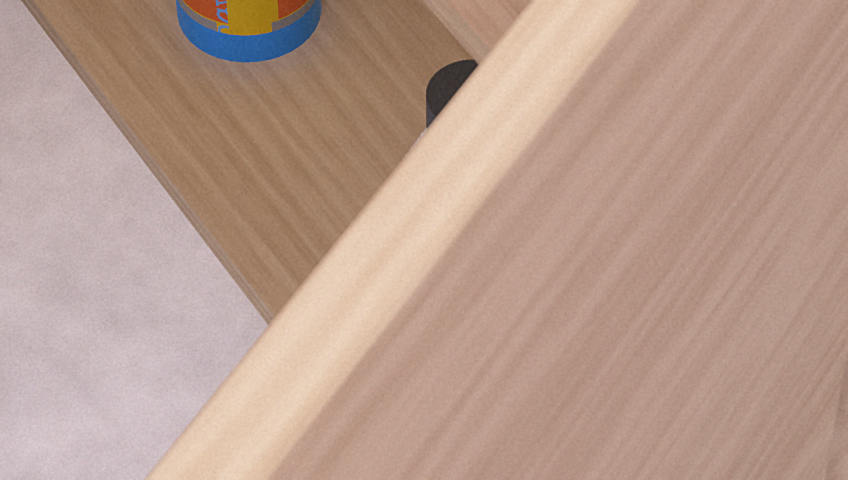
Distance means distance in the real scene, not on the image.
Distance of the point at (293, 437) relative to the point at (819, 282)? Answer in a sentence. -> It's about 264 millimeters.
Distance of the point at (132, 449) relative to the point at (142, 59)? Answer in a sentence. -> It's about 174 millimeters.
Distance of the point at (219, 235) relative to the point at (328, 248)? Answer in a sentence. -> It's about 40 millimeters.
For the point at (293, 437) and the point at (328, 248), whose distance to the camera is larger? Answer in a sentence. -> That's the point at (328, 248).
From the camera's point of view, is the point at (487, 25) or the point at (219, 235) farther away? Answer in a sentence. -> The farther one is the point at (219, 235).
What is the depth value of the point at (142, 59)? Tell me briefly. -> Somewhere near 1150 millimeters.
